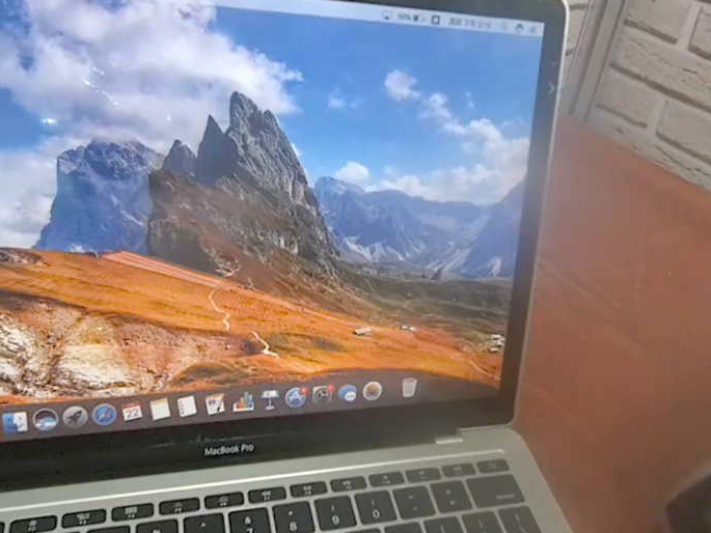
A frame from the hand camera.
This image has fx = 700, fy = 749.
Q1. what depth is the point at (671, 286) at
A1. Approximately 521 millimetres.

Q2. Determine whether the point at (114, 49) is positioned farther from the camera than the point at (647, 376).
A2. nope

Q3. How long would a straight line from the point at (671, 286) to the point at (346, 156) be?
A3. Estimated: 326 millimetres.

Q4. How much distance separates the camera from the point at (201, 470)?
A4. Maybe 329 millimetres.

Q5. How far from the camera would you say the point at (169, 360) is?
A5. It's about 318 millimetres away.

Q6. Tell me how far into the scene the point at (256, 68) sits, measured from the camera.
A6. The depth is 298 millimetres.

Q7. What's the range from the camera to the point at (346, 156)?
A7. 316 millimetres.

